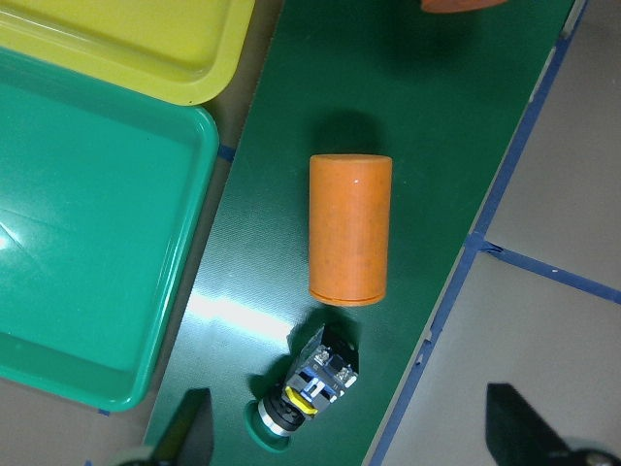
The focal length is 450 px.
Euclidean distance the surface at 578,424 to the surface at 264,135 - 0.355 m
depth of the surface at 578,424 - 0.381 m
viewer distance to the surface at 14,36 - 0.289 m
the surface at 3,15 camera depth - 0.299 m
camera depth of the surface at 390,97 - 0.259 m
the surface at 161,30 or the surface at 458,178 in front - the surface at 458,178
